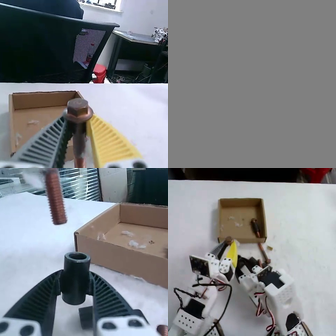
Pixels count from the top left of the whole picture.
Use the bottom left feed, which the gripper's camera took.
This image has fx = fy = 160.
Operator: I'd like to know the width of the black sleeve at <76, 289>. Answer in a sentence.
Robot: From the image, the width of the black sleeve at <76, 289> is estimated at 23 millimeters.
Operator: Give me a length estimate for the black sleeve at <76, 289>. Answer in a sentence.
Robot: Physically, the black sleeve at <76, 289> is about 43 millimeters in length.
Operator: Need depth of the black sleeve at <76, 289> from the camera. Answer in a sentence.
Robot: The scene depth at the black sleeve at <76, 289> is 122 millimeters.
